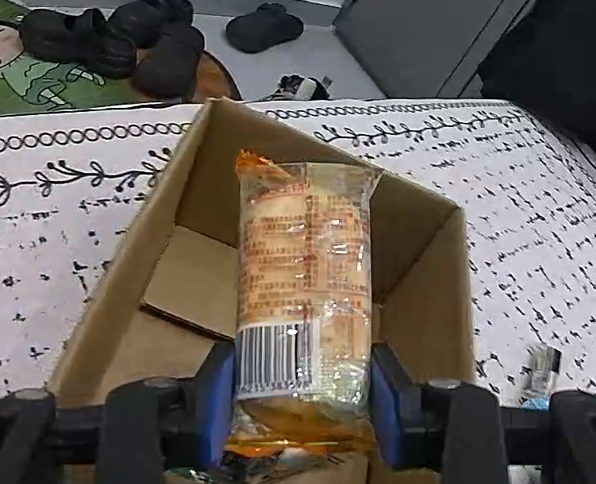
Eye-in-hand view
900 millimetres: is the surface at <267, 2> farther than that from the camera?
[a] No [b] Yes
b

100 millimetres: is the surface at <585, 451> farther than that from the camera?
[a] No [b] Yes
a

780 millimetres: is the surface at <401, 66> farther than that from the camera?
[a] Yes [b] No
a

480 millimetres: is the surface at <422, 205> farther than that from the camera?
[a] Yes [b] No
b

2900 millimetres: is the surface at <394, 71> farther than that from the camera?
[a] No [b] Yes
a

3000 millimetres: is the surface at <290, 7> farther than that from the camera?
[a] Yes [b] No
b

